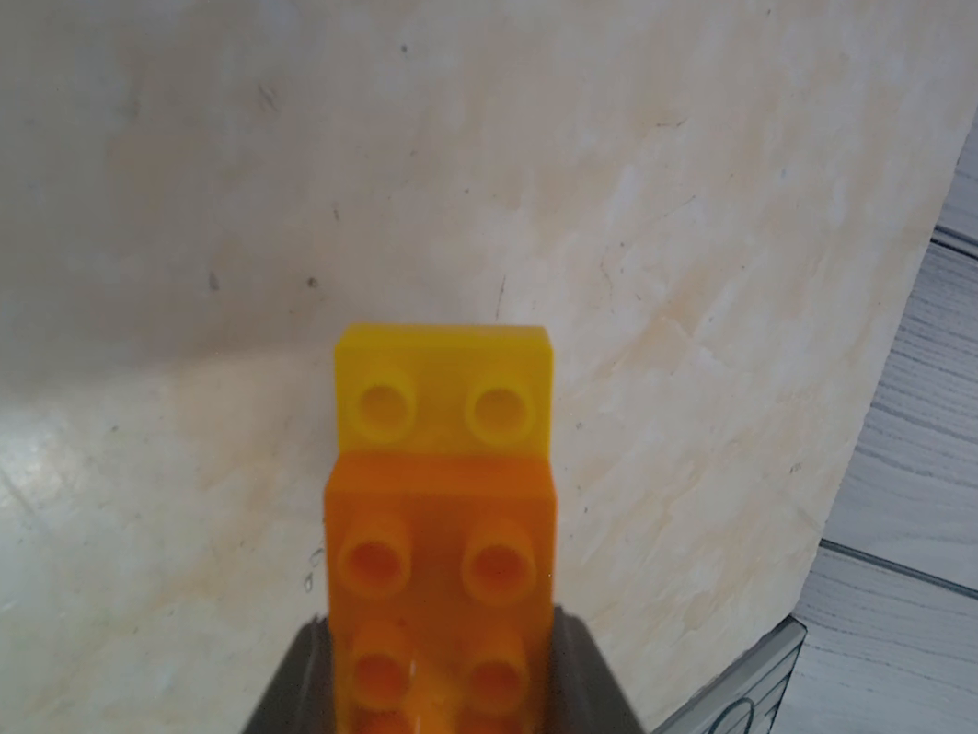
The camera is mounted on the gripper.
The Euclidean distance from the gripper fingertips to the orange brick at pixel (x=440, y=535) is 2.4 centimetres.
